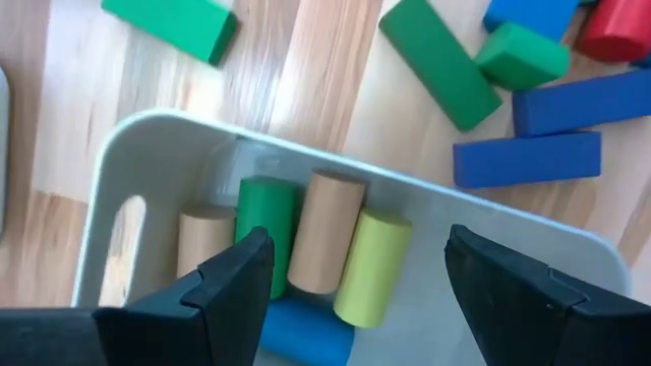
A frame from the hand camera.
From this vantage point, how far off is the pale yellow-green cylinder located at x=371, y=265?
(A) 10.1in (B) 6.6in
(B) 6.6in
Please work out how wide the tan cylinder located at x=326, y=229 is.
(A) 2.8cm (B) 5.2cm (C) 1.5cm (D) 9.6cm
(A) 2.8cm
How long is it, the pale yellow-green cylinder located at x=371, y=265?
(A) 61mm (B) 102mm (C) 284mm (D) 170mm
(A) 61mm
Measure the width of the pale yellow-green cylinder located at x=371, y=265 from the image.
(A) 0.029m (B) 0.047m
(A) 0.029m
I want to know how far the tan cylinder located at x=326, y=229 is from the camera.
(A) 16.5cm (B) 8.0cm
(A) 16.5cm
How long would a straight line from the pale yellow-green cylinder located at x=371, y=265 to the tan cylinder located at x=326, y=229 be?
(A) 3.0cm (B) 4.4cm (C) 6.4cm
(A) 3.0cm
